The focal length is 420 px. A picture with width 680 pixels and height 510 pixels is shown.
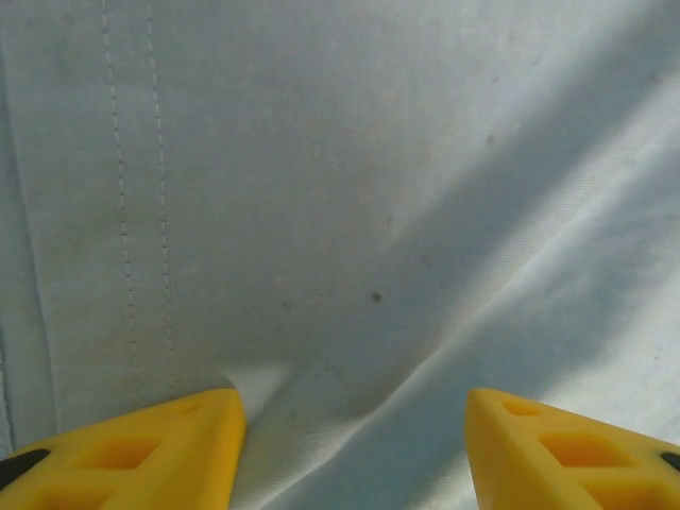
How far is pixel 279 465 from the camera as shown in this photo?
9.8cm

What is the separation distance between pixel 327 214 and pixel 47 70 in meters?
0.054

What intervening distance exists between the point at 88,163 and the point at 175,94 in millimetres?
19

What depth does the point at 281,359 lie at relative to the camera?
0.310 ft

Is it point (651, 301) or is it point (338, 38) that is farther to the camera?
point (651, 301)

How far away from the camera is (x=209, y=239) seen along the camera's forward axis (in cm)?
8.2

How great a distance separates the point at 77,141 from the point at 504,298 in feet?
0.344

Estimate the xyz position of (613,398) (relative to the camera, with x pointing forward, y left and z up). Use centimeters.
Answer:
(13.5, -8.8, -4.7)

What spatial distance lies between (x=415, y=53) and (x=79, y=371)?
0.307 ft

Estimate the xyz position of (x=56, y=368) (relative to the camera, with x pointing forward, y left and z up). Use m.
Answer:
(0.076, 0.053, -0.021)

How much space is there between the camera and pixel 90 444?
0.067 meters

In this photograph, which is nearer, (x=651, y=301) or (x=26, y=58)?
(x=26, y=58)

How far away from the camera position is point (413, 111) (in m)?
0.093

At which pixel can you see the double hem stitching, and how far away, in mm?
(123, 211), 74 mm

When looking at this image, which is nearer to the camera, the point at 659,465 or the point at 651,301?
the point at 659,465

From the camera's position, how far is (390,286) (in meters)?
0.101

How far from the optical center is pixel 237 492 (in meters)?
0.095

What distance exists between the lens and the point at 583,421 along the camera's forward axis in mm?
73
